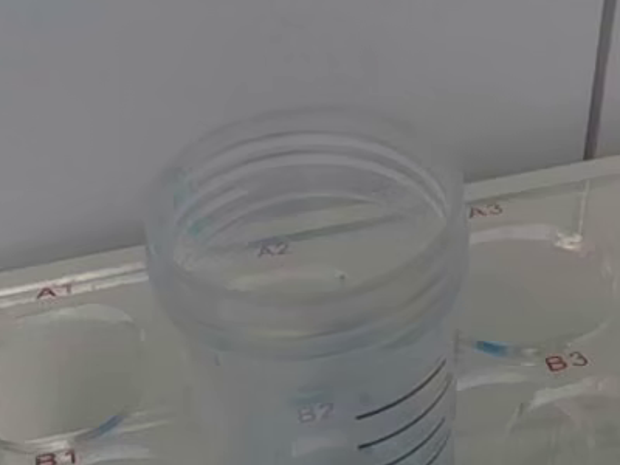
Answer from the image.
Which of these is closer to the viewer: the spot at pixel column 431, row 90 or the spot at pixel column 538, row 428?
the spot at pixel column 538, row 428
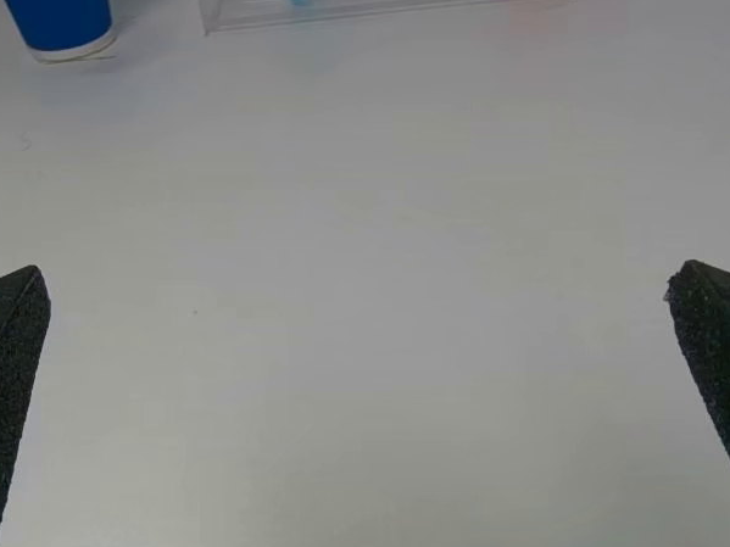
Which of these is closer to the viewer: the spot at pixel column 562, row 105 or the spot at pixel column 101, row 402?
the spot at pixel column 101, row 402
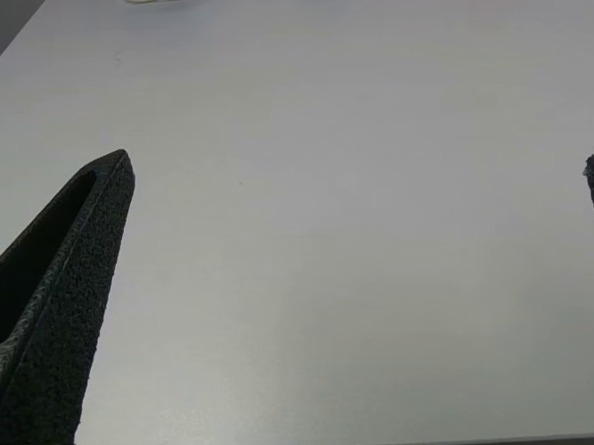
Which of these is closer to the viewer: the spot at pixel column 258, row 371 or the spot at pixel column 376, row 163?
the spot at pixel column 258, row 371
